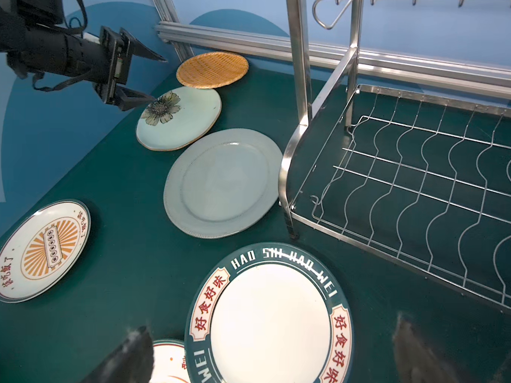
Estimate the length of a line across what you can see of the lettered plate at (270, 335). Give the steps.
True span ≈ 19.7 cm
Edge pixels: (185, 335), (353, 345)
Span in pixels = sqrt((353 - 185)^2 + (345 - 335)^2) = 168 px
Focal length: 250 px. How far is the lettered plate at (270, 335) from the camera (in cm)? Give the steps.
Distance from the camera = focal length * true span / span in pixels = 250 * 19.7 / 168 = 29.3 cm
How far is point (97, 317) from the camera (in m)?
0.380
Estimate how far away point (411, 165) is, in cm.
40.9
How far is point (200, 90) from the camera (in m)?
0.607
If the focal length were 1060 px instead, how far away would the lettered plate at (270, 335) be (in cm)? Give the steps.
Distance from the camera = focal length * true span / span in pixels = 1060 * 19.7 / 168 = 124.3 cm
